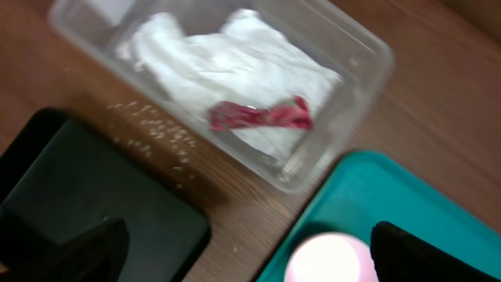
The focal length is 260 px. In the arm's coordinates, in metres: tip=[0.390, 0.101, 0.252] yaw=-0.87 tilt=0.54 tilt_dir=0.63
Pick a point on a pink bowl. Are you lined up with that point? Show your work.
Pink bowl: at (331, 258)
Where the gripper would land: (242, 181)
Error right in the image: about 0.118 m
Error up in the image: about -0.098 m
Image right, in the arm's axes = (cos(yaw), sin(yaw)) = (cos(-0.87), sin(-0.87)) = (0.645, -0.764)
Image up, in the arm's axes = (-sin(yaw), cos(yaw)) = (0.764, 0.645)
Move = error right * image right + error up * image up = 0.118 * (0.645, -0.764) + (-0.098) * (0.764, 0.645) = (0.001, -0.153) m
Target = tip + move = (0.390, 0.101) + (0.001, -0.153) = (0.391, -0.052) m
Length of the move = sqrt(0.001^2 + (-0.153)^2) = 0.153 m
Lined up (within 0.02 m)? 0.153 >= 0.02, so no
